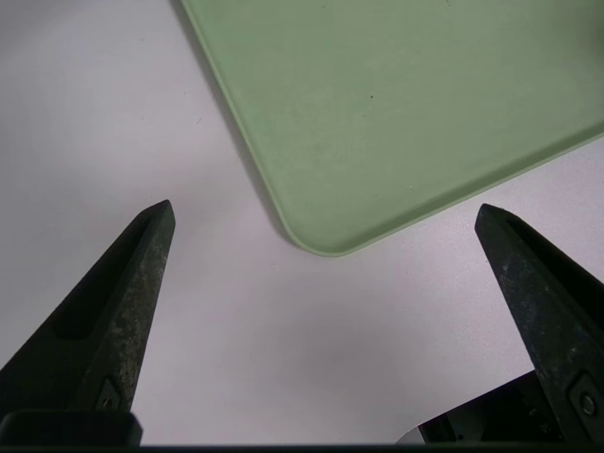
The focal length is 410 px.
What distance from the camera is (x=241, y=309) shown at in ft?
0.91

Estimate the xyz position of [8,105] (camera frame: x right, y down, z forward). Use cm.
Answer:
(-18.8, -7.8, 25.3)

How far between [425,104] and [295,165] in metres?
0.10

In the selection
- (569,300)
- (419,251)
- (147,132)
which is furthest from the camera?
(419,251)

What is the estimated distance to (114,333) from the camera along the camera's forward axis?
7.9 cm

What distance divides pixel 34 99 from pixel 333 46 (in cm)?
19.6

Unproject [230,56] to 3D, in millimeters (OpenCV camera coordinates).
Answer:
(-46, -110, 261)

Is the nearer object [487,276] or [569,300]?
[569,300]

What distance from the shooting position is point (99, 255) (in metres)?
0.27

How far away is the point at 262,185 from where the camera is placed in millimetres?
272

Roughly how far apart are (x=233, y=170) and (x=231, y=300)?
8.8cm

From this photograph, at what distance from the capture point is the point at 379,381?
0.29 metres

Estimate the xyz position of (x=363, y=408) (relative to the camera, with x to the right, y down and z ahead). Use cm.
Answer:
(4.4, 13.1, 29.0)

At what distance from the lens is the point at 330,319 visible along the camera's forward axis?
0.28 meters

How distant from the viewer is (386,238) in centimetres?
28.1

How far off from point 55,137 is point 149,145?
0.197 ft

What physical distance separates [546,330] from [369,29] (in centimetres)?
23.2

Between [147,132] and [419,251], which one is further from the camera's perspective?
[419,251]

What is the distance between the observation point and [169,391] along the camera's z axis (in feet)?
0.91

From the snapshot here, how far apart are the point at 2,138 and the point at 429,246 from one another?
0.29 meters

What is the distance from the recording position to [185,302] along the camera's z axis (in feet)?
0.90

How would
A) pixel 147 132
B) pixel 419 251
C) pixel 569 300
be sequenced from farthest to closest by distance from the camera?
pixel 419 251 → pixel 147 132 → pixel 569 300
